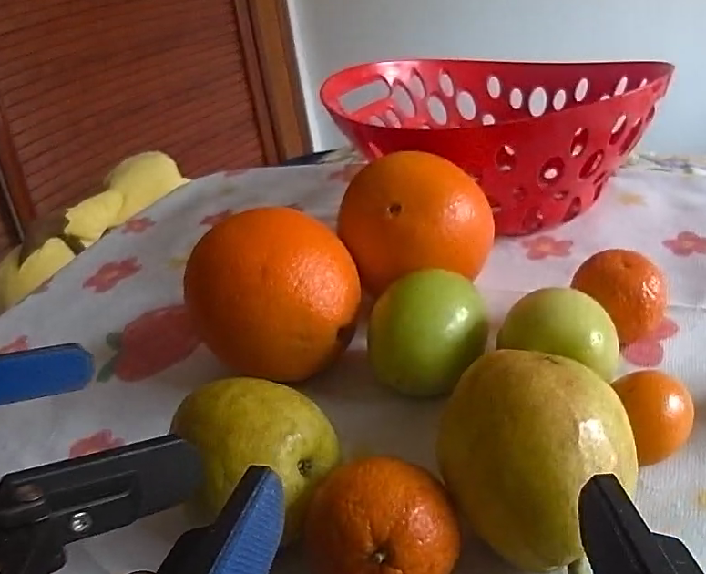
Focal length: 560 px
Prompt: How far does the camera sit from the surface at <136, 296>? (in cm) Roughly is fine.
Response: 39 centimeters

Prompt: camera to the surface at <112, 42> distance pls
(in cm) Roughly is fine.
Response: 95 centimeters

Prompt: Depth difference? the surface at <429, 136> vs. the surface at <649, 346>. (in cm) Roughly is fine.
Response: 6 centimeters

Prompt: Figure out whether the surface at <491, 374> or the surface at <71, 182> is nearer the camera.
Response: The surface at <491, 374>

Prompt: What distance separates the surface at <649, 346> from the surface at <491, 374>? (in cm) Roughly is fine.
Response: 12 centimeters

